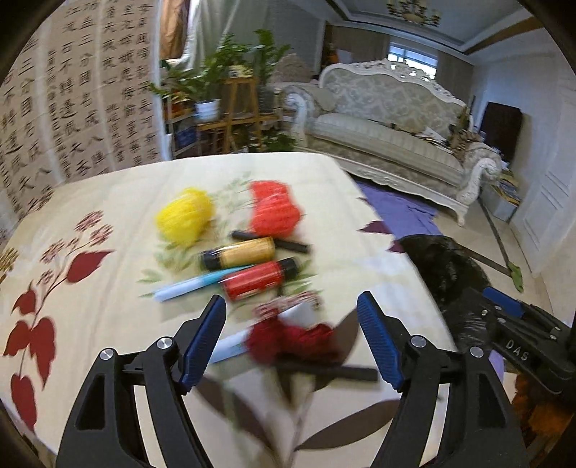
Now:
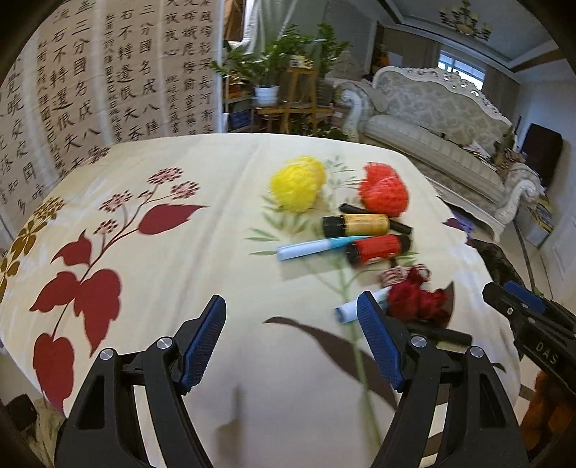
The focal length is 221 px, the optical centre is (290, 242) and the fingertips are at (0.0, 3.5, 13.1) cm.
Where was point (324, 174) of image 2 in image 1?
[211, 201]
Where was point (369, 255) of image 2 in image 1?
[239, 290]
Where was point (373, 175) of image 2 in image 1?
[259, 195]
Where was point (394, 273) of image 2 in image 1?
[268, 307]
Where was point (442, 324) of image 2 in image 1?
[335, 360]
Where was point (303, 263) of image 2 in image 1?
[181, 302]
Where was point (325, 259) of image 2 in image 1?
[205, 295]
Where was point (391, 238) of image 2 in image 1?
[270, 266]
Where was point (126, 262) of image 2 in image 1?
[58, 309]
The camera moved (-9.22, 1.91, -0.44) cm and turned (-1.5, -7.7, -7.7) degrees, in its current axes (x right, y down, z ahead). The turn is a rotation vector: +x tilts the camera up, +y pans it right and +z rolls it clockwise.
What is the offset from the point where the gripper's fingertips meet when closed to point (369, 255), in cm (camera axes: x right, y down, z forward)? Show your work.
In image 1: (239, 290)
Lens distortion: small
With the camera's turn undone = (239, 290) rotated by (1.5, 7.7, 7.7) degrees = (264, 278)
Disparity in x = 264 - 369 = -105 px
Pixels from centre = 264 - 290 = -26 px
Depth = (focal length · move right - pixels from centre · move ahead) / disparity = (221 · (-9.22) - (-26) · (-0.44)) / (-105) = (-2037.62 - 11.44) / (-105) = -2049.06 / (-105) = 19.5 cm
Right of the camera ≈ 7.3 cm
Down from the camera ≈ 1.3 cm
Offset = (right, down, depth) - fingertips = (7.3, 1.3, 19.5) - (0.0, 3.5, 13.1) = (7.3, -2.2, 6.4) cm
Between the fingers? no
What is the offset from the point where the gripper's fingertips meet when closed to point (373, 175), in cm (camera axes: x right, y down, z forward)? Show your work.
In image 1: (259, 195)
Lens distortion: too large to triangulate
Estimated depth ≈ 23.5 cm
Right of the camera ≈ 9.6 cm
Down from the camera ≈ -7.7 cm
Offset = (right, down, depth) - fingertips = (9.6, -7.7, 23.5) - (0.0, 3.5, 13.1) = (9.6, -11.2, 10.4) cm
Between the fingers? no
